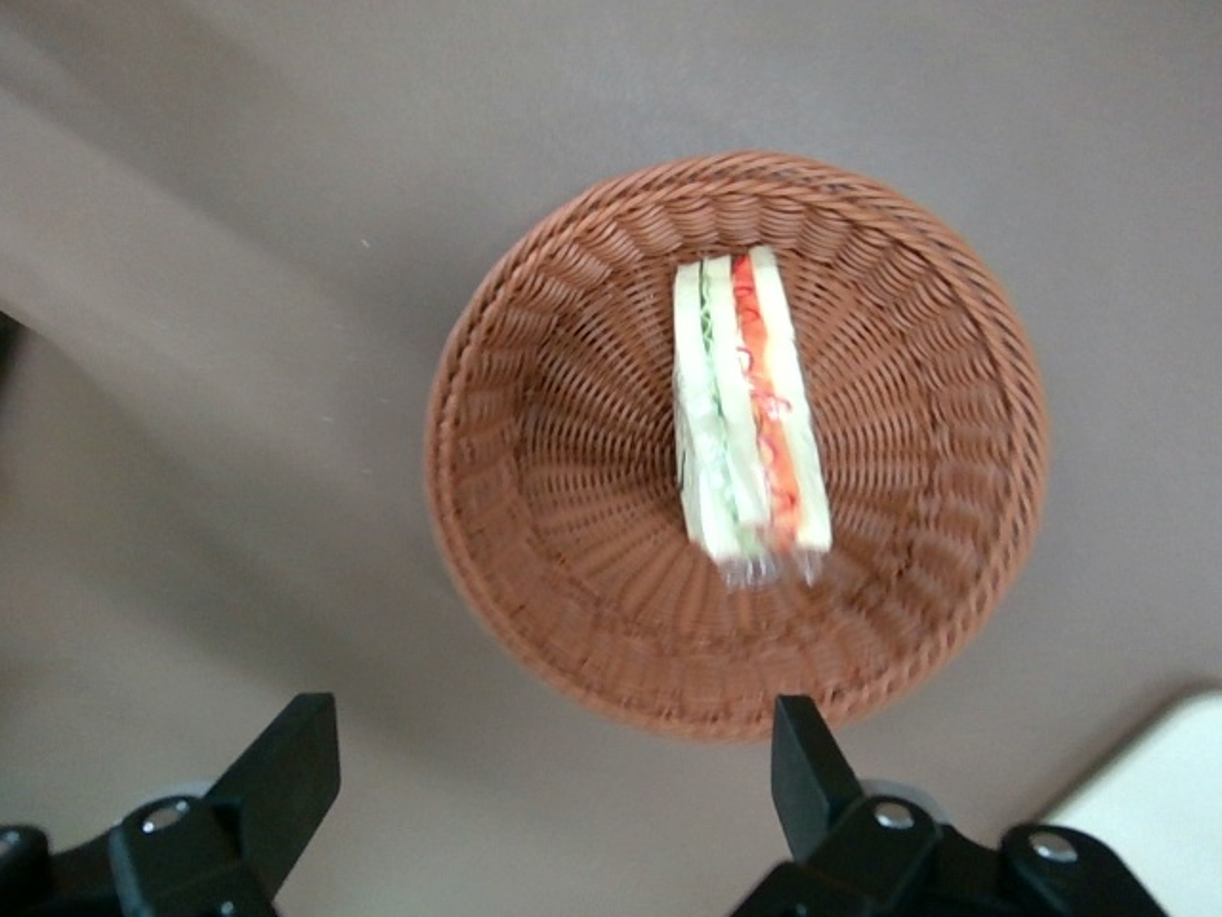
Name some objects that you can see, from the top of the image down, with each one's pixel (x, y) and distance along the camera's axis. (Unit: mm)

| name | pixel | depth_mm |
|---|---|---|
| wrapped sandwich | [753, 490] | 285 |
| brown wicker basket | [552, 493] | 407 |

